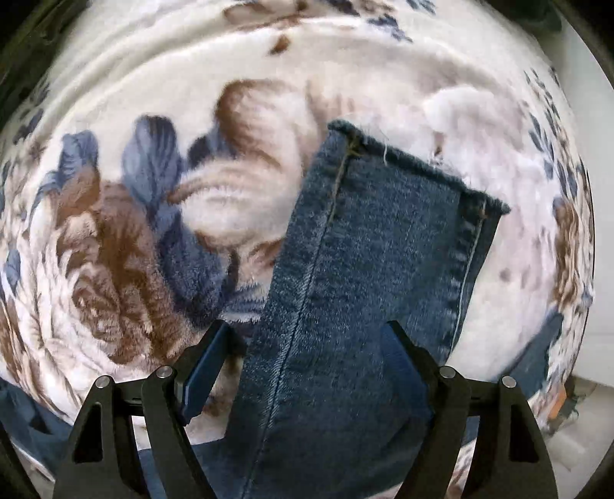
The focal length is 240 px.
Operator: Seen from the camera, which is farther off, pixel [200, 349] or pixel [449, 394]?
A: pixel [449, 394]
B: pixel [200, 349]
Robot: B
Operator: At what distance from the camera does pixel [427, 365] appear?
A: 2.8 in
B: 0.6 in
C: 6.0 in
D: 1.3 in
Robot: A
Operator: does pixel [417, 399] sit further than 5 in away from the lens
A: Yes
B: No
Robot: B
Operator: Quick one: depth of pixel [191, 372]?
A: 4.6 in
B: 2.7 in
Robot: B
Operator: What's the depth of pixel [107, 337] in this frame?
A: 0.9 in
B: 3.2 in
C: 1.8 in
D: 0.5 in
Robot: B
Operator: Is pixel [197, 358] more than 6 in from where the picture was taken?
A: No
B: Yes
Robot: A
